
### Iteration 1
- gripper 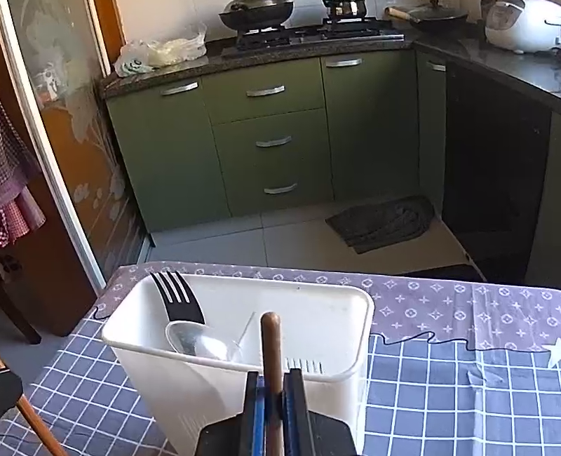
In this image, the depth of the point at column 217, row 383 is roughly twenty centimetres.

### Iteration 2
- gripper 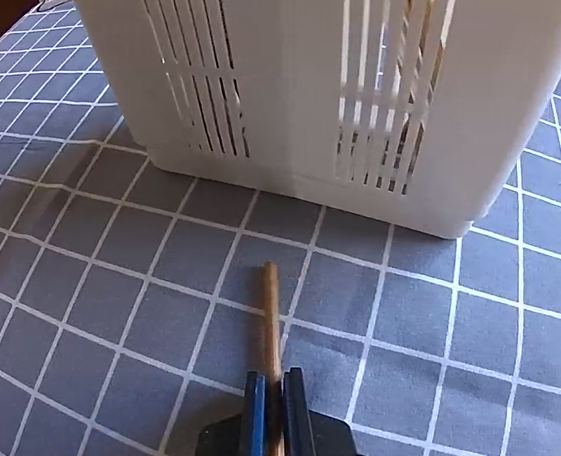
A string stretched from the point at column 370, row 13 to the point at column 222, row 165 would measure nine centimetres.
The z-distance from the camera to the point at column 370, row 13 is nine centimetres.
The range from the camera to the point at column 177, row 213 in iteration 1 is one hundred ninety-four centimetres.
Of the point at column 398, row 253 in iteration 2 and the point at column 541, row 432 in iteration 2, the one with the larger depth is the point at column 398, row 253 in iteration 2.
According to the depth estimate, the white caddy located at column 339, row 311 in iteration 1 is twenty-three centimetres from the camera.
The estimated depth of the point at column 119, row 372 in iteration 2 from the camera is thirteen centimetres.
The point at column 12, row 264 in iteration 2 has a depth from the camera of sixteen centimetres.
